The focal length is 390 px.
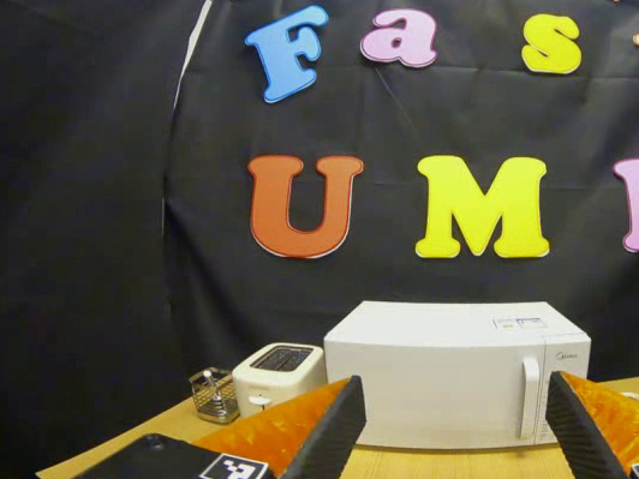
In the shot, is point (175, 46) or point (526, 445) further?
point (175, 46)

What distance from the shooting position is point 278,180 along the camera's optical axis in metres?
0.98

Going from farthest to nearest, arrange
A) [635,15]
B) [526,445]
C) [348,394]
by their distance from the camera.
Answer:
[635,15] → [526,445] → [348,394]

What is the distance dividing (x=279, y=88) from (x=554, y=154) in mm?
773

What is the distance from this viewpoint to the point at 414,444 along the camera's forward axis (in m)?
0.51

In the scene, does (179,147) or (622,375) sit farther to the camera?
(179,147)

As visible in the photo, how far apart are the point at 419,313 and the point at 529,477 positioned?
0.38m

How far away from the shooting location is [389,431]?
0.52 meters

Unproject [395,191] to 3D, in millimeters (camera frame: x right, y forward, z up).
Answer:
(185, 920, 134)

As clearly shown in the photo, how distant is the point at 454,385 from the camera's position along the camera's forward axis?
19.12 inches

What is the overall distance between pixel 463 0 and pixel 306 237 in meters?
0.89

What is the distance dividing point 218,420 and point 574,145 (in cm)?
106.7

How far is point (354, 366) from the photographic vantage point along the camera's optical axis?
1.732 feet

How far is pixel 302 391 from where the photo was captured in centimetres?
56.3

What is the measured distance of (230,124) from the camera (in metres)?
1.01

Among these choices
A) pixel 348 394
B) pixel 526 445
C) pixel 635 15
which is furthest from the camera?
pixel 635 15

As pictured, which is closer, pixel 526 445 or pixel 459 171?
pixel 526 445

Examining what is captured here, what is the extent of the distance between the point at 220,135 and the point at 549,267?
3.093 feet

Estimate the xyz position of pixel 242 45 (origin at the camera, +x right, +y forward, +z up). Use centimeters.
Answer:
(-29.0, 102.5, 64.0)

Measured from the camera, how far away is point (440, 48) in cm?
89.3

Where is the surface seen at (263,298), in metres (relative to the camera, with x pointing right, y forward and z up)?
(-0.149, 0.971, -0.167)

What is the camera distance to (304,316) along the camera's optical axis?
0.95m

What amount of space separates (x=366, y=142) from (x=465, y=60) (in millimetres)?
373
